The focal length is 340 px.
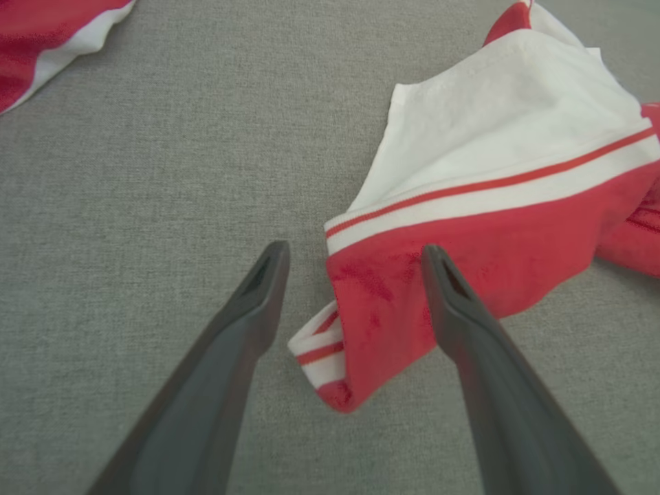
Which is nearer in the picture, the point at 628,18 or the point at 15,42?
the point at 15,42

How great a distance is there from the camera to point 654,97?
25.3 cm

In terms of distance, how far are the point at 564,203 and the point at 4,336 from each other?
22.4 centimetres

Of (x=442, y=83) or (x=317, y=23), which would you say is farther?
(x=317, y=23)

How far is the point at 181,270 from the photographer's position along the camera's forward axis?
0.488 feet

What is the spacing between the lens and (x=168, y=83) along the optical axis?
183 mm

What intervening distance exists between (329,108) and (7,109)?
6.47 inches

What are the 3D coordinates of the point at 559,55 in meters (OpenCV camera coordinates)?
(0.110, -0.092, 0.148)

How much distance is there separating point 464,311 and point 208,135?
15.4cm

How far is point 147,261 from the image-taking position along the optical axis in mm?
148

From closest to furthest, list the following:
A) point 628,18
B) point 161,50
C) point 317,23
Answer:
point 161,50
point 317,23
point 628,18

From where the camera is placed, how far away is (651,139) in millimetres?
136

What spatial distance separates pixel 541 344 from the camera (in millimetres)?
161

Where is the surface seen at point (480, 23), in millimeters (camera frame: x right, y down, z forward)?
(121, -180, 253)

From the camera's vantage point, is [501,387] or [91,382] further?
[91,382]

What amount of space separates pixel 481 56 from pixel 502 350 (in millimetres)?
165

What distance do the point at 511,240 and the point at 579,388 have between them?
0.10 metres

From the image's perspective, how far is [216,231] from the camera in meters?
0.16

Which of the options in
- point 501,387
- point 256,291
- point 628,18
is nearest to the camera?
point 501,387

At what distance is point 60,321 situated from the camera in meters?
0.14

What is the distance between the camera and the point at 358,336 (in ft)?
0.39

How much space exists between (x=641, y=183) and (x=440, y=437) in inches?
5.59

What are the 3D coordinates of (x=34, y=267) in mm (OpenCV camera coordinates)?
(-124, 9, 141)
